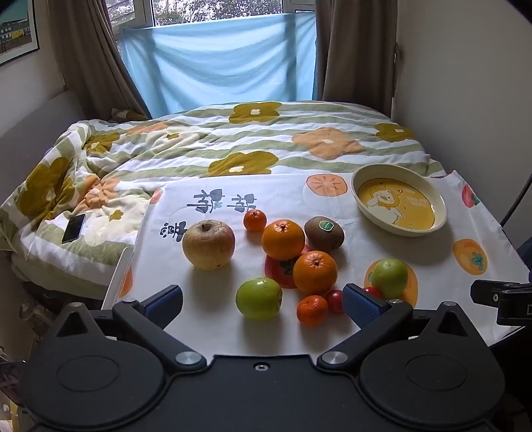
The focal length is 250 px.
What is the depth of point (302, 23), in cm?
117.2
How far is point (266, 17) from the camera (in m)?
1.144
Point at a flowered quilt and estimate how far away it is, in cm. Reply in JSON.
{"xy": [102, 170], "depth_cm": 94.4}
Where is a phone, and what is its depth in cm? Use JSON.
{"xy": [72, 231], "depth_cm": 69.1}
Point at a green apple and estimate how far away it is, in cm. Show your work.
Position in the image: (259, 296)
Edges: (237, 292), (280, 303)
Apparent size = sqrt((280 - 237)^2 + (303 - 292)^2) = 44 px
True size ≈ 5.3 cm
Distance = focal length * true size / apparent size = 250 * 5.3 / 44 = 30.1 cm
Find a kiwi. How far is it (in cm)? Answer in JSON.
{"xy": [326, 236], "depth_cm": 34.7}
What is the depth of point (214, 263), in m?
0.326
